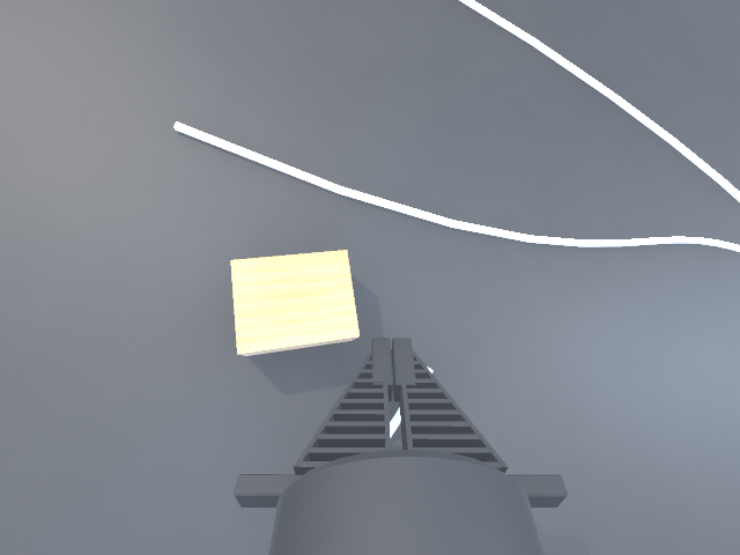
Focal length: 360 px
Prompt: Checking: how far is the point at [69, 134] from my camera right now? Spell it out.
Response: one hundred fifty-eight millimetres

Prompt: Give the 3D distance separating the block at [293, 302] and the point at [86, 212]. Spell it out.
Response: one hundred millimetres

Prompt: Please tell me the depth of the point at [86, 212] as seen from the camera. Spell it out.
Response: one hundred fifty-two millimetres

